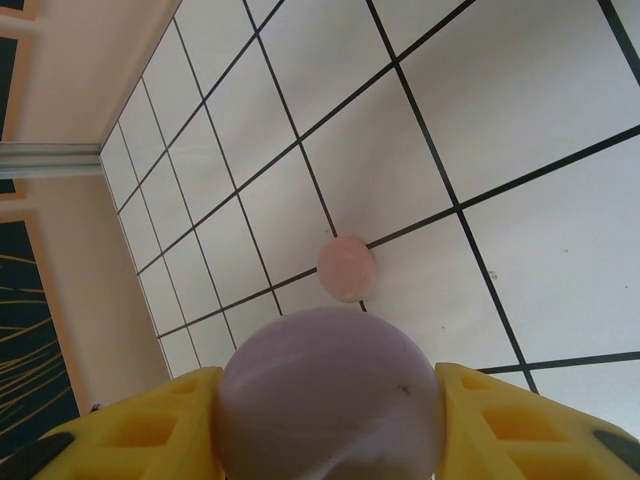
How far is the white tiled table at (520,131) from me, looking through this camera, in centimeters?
20.6

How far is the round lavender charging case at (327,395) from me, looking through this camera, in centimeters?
6.8

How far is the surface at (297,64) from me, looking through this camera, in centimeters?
30.3

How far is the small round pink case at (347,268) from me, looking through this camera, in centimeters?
28.2

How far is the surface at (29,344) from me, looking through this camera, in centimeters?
54.1

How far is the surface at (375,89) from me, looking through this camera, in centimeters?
26.1

